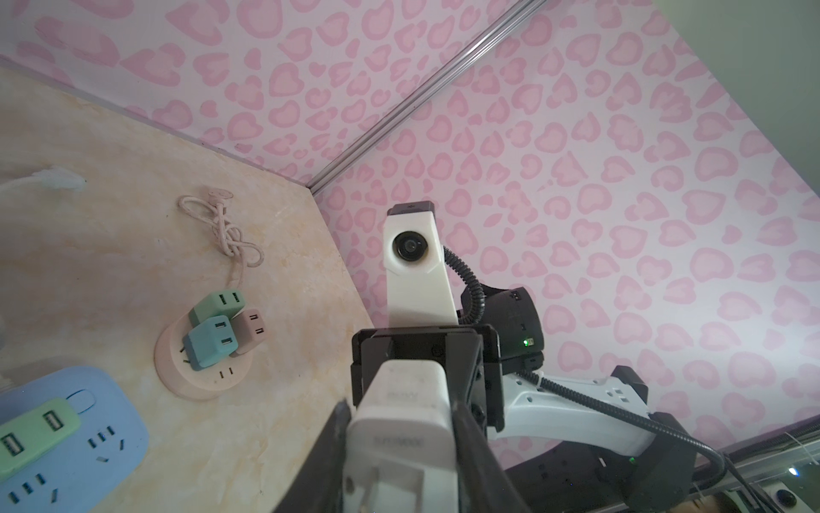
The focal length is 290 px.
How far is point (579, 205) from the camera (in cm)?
68.6
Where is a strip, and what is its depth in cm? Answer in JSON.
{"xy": [89, 448], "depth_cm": 22.3}
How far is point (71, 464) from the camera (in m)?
0.211
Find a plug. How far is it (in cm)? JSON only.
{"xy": [408, 426], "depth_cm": 8.0}
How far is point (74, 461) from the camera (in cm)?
21.3
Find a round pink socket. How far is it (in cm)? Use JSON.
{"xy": [200, 381], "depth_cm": 31.5}
